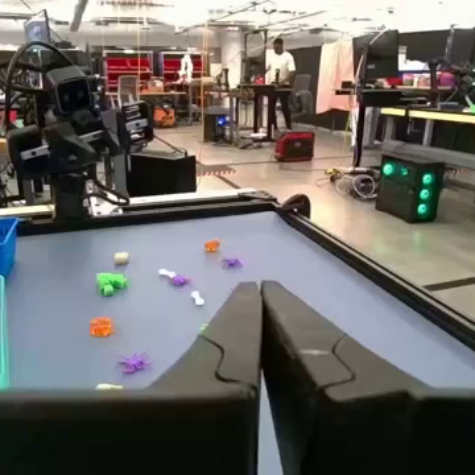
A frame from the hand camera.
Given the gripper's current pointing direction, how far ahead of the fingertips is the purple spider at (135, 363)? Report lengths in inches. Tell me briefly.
About 8.4 inches along the axis.
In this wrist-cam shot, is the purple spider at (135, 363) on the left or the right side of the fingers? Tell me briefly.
Going by the photo, left.
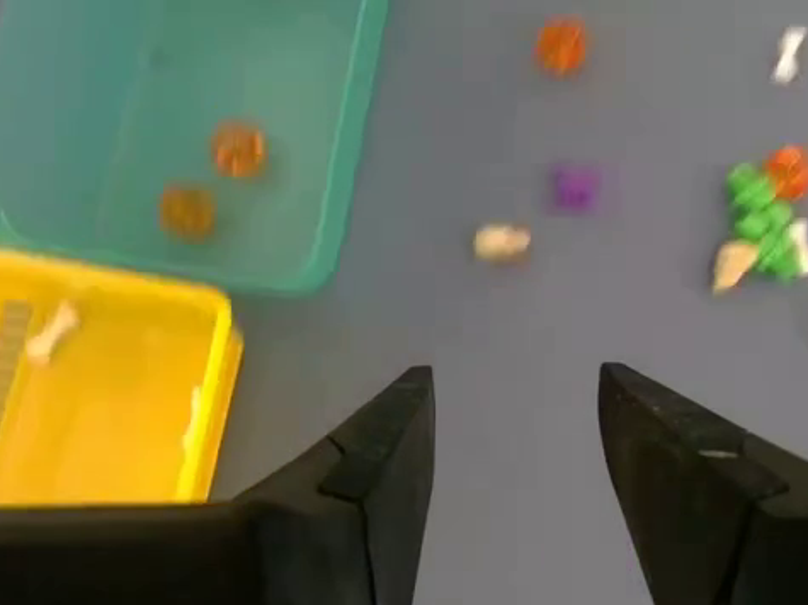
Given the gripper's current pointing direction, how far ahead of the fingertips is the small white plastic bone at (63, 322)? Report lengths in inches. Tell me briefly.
About 4.9 inches along the axis.
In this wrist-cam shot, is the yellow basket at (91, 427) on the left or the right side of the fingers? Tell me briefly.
Going by the photo, left.
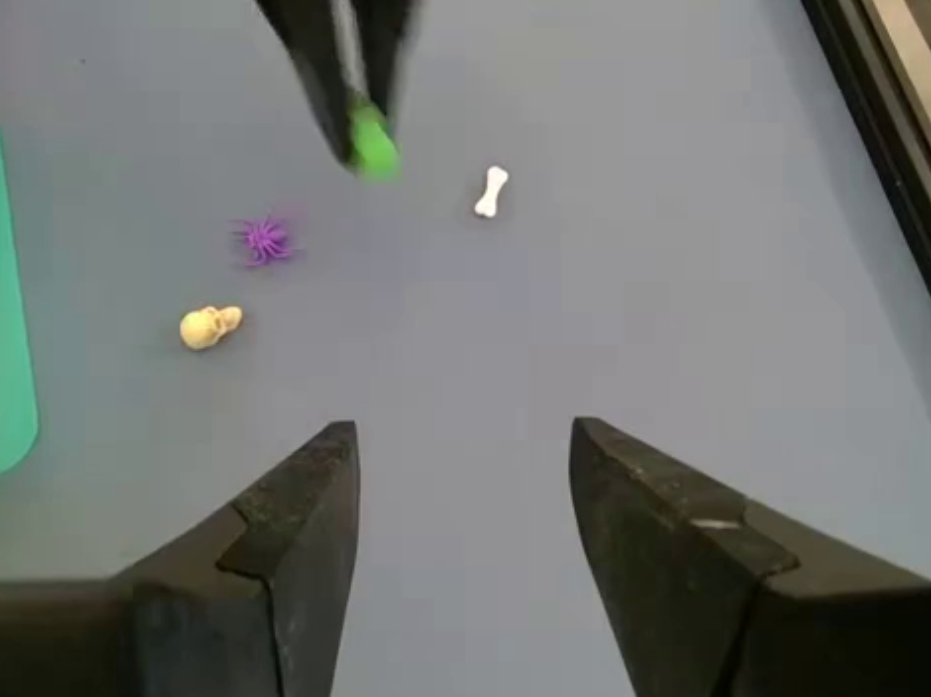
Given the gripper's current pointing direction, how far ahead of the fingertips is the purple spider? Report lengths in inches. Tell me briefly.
About 7.3 inches along the axis.
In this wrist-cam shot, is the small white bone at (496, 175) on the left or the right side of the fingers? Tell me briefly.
Going by the photo, right.
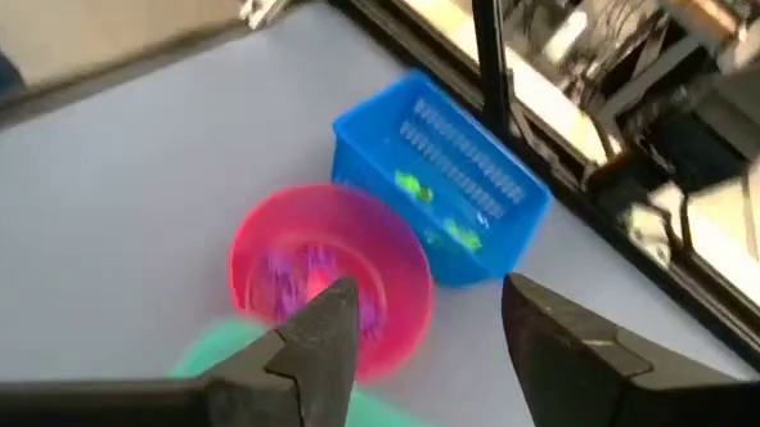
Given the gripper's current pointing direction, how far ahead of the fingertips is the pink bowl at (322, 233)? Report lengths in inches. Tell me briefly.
About 6.7 inches along the axis.
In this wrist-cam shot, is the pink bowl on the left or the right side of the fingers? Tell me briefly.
Going by the photo, left.
